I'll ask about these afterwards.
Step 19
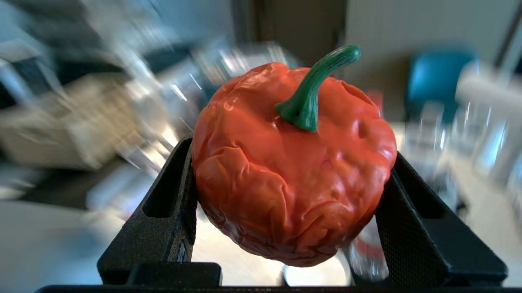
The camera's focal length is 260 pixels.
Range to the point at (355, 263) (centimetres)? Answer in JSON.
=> {"value_cm": 44.2}
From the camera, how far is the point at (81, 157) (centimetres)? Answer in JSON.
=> {"value_cm": 73.4}
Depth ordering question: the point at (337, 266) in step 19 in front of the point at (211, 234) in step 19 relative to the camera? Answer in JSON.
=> {"value": true}
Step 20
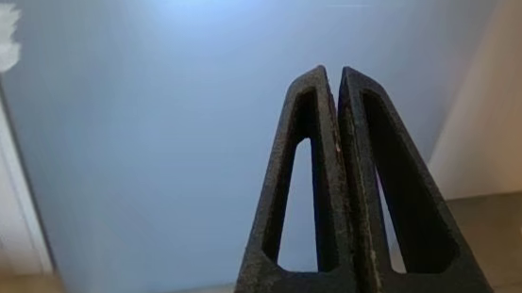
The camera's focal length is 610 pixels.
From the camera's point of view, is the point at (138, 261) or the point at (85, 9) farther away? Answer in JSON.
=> {"value": "point at (138, 261)"}
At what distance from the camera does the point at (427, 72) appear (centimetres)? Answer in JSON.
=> {"value_cm": 83.4}
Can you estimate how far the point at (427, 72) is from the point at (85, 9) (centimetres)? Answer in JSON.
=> {"value_cm": 45.8}
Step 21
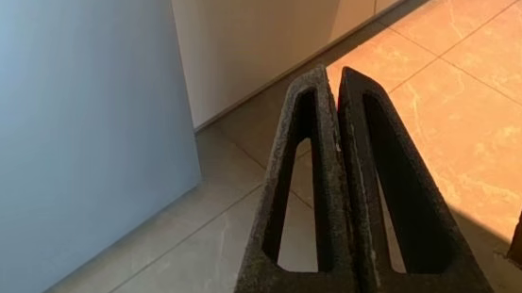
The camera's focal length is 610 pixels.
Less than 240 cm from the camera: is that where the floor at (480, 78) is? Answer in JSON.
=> {"value": true}
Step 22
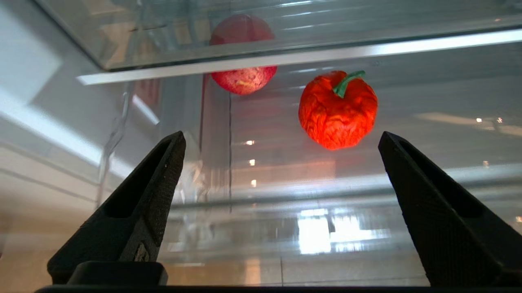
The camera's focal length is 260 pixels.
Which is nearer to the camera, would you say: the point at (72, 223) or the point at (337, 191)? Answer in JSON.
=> {"value": "point at (337, 191)"}
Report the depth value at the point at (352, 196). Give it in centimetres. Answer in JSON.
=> {"value_cm": 32.6}
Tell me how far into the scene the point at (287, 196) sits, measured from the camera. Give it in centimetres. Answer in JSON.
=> {"value_cm": 33.2}
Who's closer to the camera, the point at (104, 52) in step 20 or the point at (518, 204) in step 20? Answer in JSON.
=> {"value": "point at (104, 52) in step 20"}
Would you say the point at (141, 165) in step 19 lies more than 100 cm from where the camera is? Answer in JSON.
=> {"value": false}
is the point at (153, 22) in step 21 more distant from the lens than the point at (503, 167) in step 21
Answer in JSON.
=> {"value": false}
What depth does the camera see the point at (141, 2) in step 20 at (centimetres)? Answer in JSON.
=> {"value_cm": 66.4}
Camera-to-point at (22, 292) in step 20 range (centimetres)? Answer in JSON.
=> {"value_cm": 117.8}
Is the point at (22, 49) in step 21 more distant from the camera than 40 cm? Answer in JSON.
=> {"value": true}
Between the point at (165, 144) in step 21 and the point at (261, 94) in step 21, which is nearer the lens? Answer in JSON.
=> {"value": "point at (165, 144) in step 21"}
